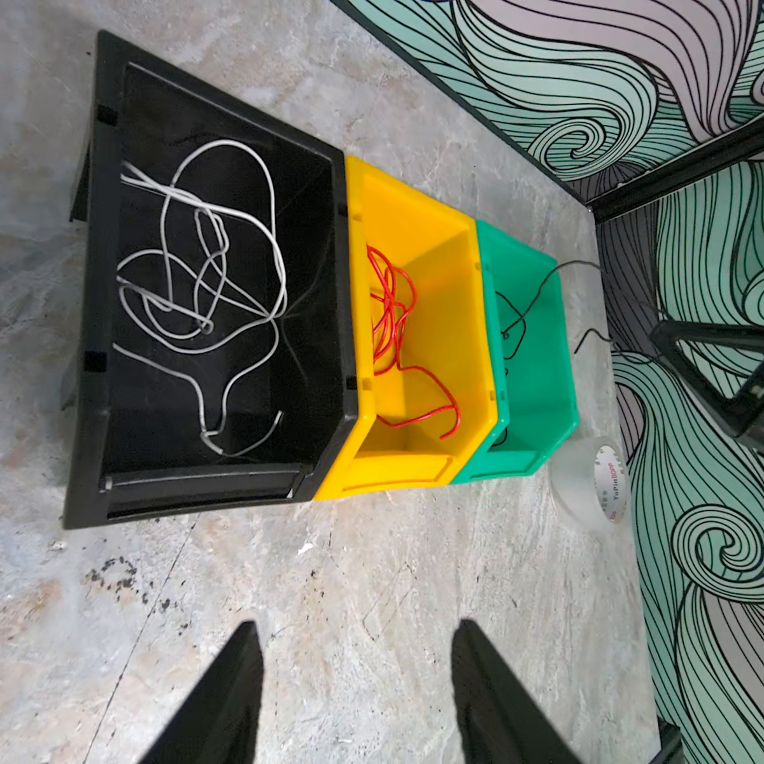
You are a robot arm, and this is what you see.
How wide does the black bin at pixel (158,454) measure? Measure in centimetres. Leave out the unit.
12
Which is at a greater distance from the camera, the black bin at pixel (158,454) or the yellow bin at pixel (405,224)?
yellow bin
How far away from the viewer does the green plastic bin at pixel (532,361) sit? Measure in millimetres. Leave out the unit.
392
